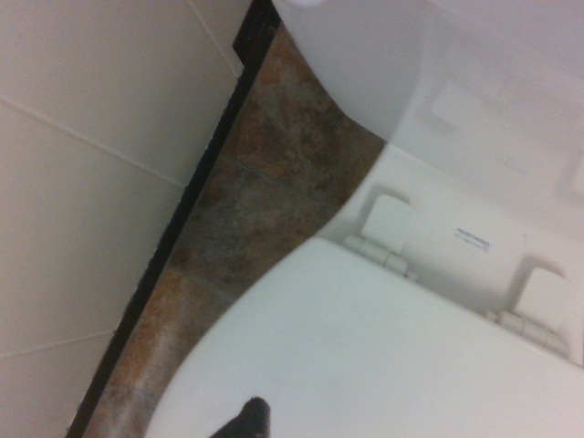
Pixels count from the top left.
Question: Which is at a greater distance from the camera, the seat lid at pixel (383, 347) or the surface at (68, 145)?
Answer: The surface at (68, 145).

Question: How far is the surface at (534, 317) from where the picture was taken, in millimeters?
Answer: It's 467 millimeters away.

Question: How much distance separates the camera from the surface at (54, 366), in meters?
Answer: I'd say 0.76 meters.

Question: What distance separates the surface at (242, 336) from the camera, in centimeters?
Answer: The surface at (242, 336) sits about 45 centimeters away.

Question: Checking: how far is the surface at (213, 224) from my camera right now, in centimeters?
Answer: Approximately 96 centimeters.

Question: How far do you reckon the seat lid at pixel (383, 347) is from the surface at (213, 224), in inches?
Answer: approx 23 inches

